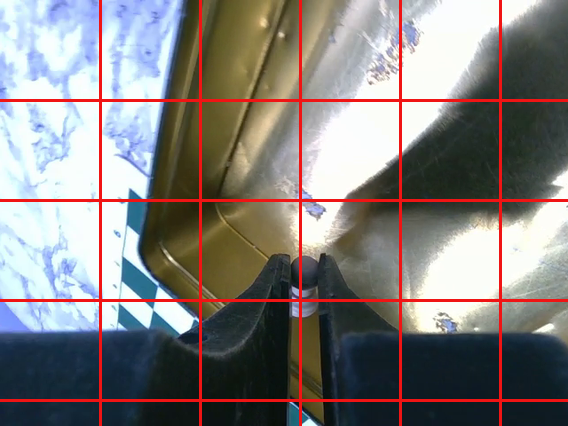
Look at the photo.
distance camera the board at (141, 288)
approx. 316 mm
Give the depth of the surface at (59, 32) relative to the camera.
approx. 221 mm
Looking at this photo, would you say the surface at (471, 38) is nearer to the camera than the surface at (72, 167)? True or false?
true
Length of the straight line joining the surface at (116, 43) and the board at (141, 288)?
approx. 189 mm
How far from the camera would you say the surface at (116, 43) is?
approx. 198 mm
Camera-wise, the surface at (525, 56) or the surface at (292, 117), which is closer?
the surface at (525, 56)
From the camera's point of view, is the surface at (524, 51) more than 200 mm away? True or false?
false
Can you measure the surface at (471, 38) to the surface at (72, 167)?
approx. 272 mm
